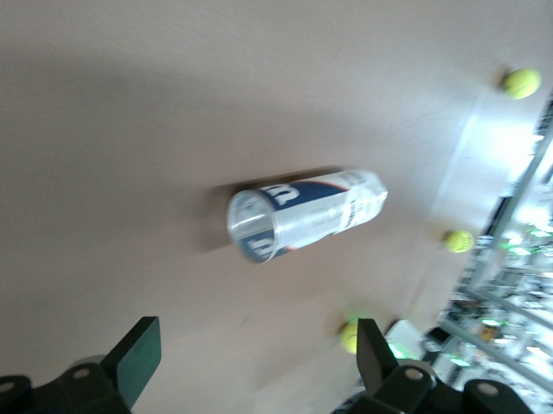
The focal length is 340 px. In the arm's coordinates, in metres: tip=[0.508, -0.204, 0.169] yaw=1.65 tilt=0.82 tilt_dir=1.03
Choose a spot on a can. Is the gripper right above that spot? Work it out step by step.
Can: pixel (305, 214)
Going straight down, the gripper lands at: (126, 209)
Error right in the picture ~ 0.149 m
Error up in the picture ~ -0.039 m
Picture right, in the arm's axes = (cos(yaw), sin(yaw)) = (cos(1.65), sin(1.65)) = (-0.079, 0.997)
Picture up, in the arm's axes = (-sin(yaw), cos(yaw)) = (-0.997, -0.079)
Move = error right * picture right + error up * picture up = 0.149 * (-0.079, 0.997) + (-0.039) * (-0.997, -0.079) = (0.027, 0.152) m
Target = tip + move = (0.508, -0.204) + (0.027, 0.152) = (0.535, -0.052) m
Distance to move = sqrt(0.027**2 + 0.152**2) = 0.154 m
Lined up (within 0.02 m)? 0.154 >= 0.02, so no
